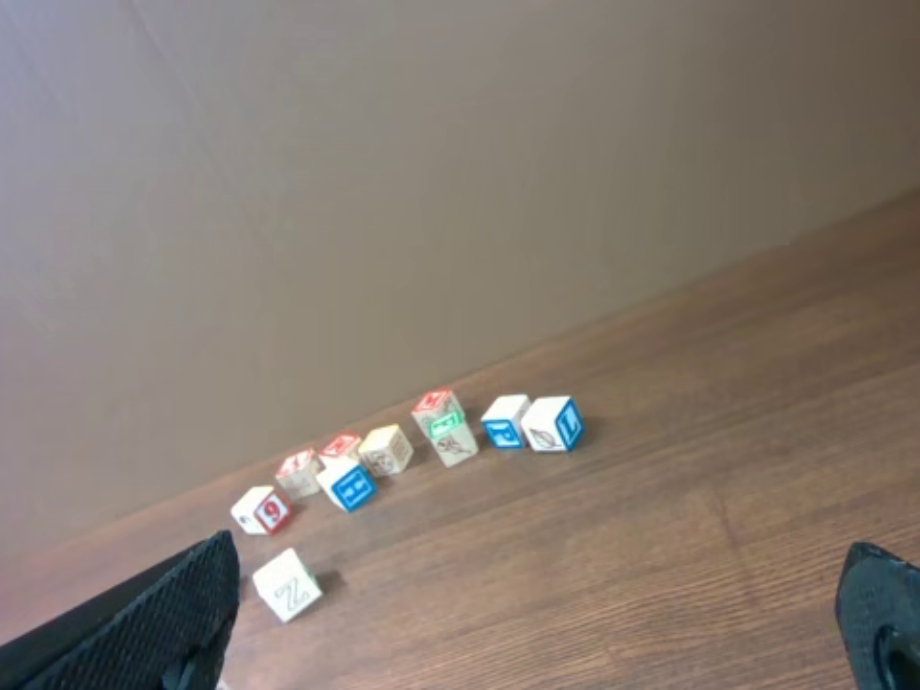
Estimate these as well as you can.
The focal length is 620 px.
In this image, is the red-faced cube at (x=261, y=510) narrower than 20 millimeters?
no
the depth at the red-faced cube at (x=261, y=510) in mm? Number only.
523
